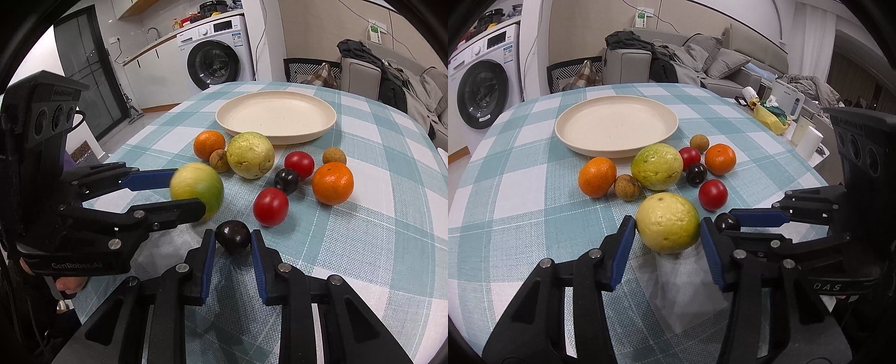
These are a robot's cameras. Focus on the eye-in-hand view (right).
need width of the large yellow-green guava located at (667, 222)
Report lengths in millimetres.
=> Around 45 millimetres, I'd say.
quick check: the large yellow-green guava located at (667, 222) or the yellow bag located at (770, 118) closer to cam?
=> The large yellow-green guava sits closer.
